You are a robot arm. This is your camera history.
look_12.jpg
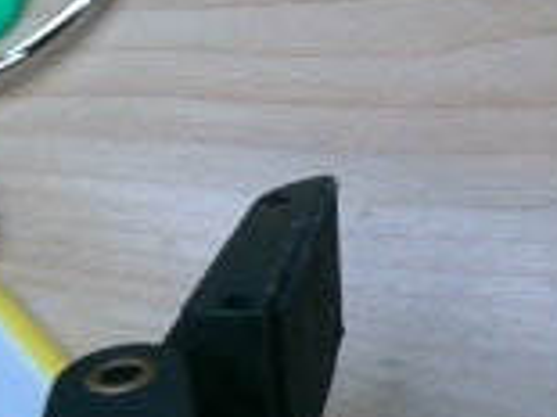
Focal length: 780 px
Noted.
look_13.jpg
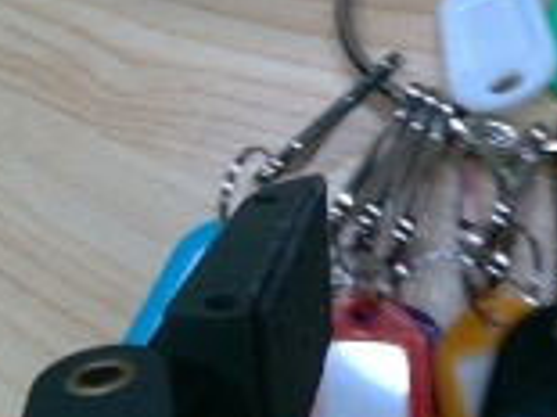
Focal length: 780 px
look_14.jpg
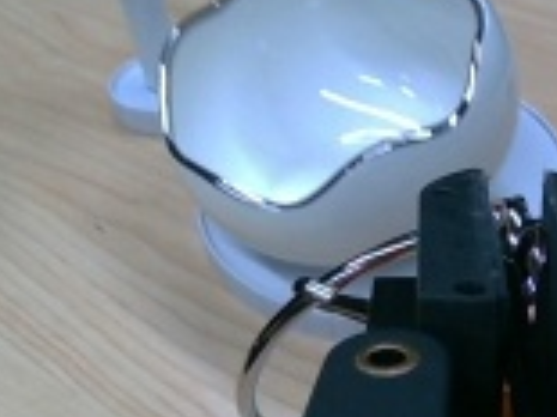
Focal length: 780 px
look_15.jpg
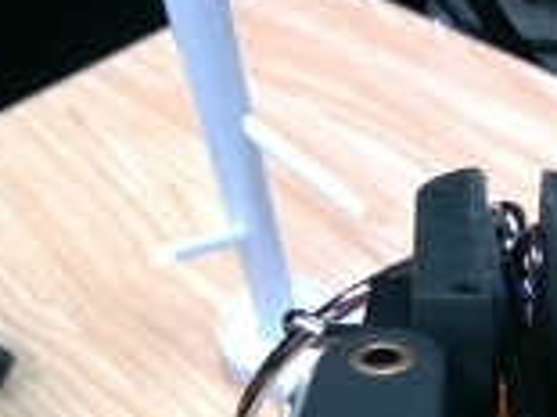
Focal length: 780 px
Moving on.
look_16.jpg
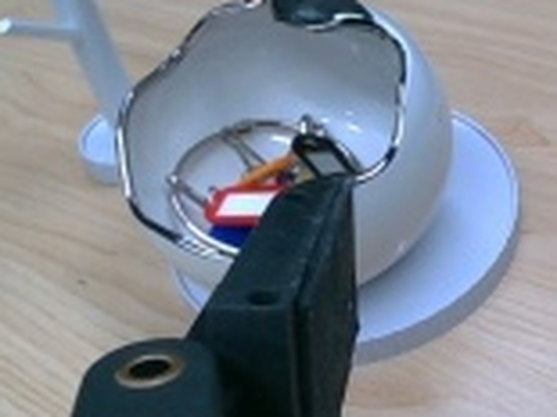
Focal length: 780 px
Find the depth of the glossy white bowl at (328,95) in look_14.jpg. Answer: 33.8 centimeters.
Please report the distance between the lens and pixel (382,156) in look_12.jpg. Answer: 13.8 centimeters.
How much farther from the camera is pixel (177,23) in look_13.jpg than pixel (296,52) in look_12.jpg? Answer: 3.1 centimeters.
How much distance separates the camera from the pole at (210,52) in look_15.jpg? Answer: 27.1 centimeters.
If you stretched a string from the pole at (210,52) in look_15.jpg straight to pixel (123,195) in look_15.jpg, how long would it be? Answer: 23.3 centimeters.
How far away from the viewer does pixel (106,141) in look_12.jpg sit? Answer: 15.3 centimeters.
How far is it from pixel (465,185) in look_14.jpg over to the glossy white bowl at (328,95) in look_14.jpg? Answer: 22.8 centimeters.
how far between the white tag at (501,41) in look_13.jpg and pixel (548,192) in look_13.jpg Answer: 3.5 centimeters.
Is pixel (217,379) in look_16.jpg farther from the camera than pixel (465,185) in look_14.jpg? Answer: No.
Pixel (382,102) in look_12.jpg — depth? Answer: 14.3 centimeters.
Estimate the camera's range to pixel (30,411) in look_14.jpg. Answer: 30.9 centimeters.
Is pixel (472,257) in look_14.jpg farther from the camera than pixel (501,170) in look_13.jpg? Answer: No.
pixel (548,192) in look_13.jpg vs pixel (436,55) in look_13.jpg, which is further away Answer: Pixel (436,55) in look_13.jpg.
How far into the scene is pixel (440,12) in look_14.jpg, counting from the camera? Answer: 29.9 centimeters.
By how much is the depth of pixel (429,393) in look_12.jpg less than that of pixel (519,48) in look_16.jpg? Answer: 34.0 centimeters.
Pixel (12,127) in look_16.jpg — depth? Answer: 51.6 centimeters.
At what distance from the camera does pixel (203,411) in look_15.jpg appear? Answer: 37.2 centimeters.
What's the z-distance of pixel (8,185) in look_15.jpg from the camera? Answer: 51.6 centimeters.
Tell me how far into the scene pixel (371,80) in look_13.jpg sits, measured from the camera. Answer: 16.0 centimeters.
